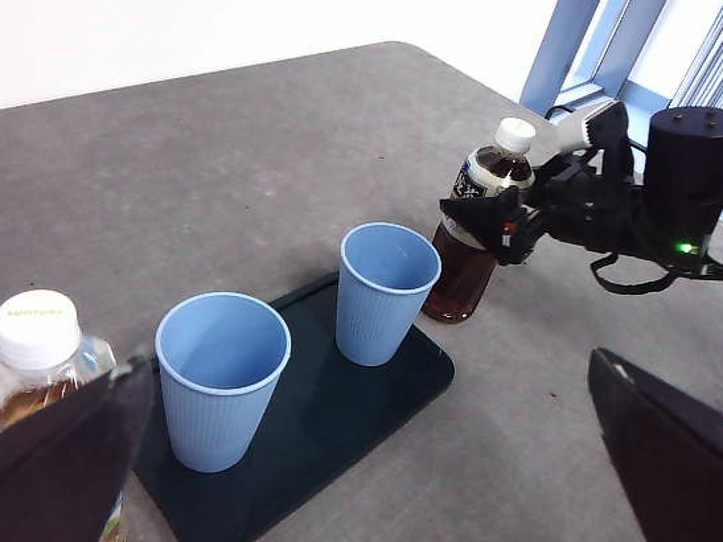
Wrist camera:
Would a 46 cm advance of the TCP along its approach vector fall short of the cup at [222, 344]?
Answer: no
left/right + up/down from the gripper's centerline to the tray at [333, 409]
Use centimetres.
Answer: left: 3.3 cm; down: 24.2 cm
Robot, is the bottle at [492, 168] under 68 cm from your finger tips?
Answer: yes
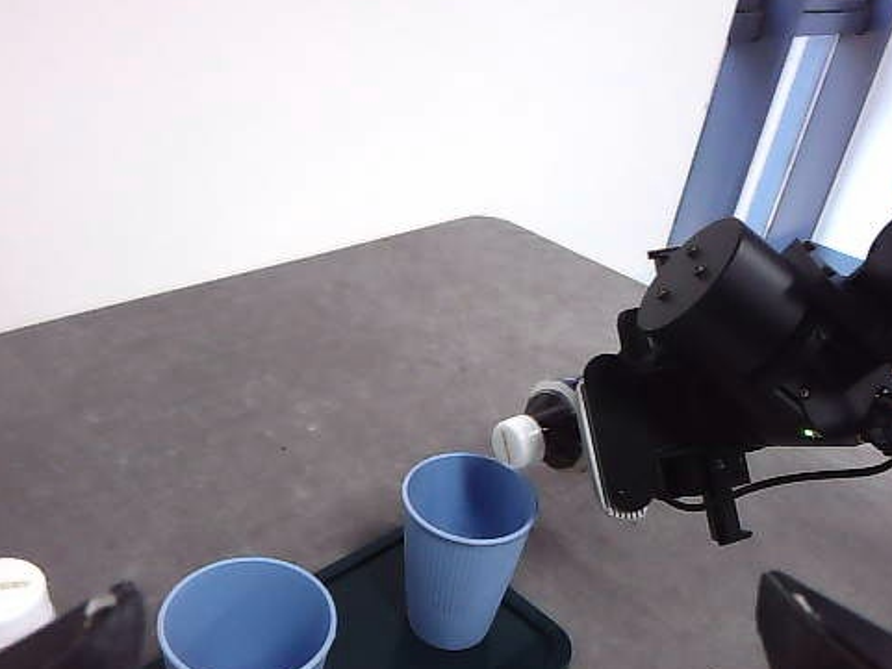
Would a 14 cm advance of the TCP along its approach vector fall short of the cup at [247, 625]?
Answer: yes
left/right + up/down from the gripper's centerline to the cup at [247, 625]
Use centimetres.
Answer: left: 11.1 cm; down: 19.9 cm
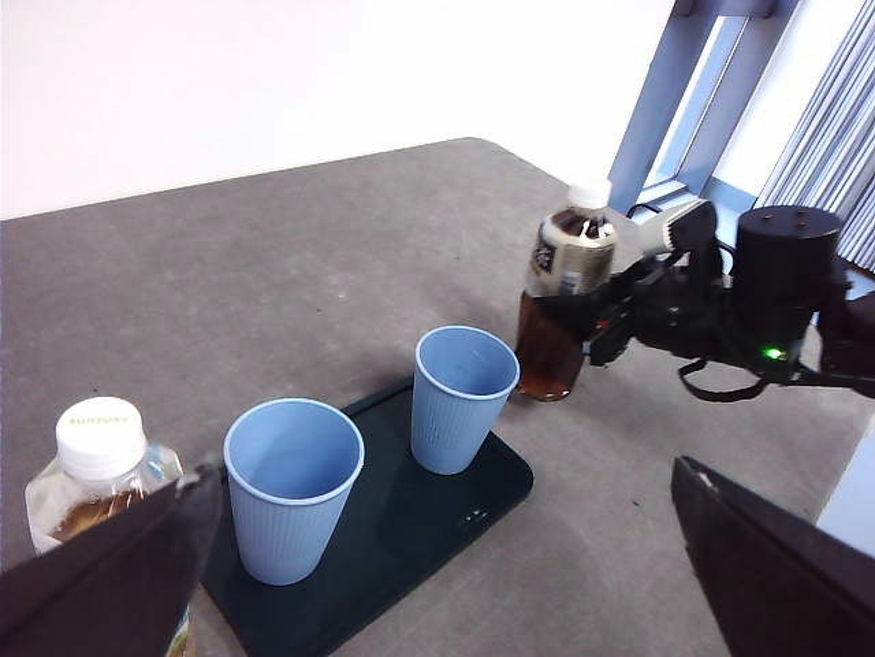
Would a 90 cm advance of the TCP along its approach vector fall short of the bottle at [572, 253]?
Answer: no
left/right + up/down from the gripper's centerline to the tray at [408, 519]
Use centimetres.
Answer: left: 3.3 cm; down: 24.2 cm
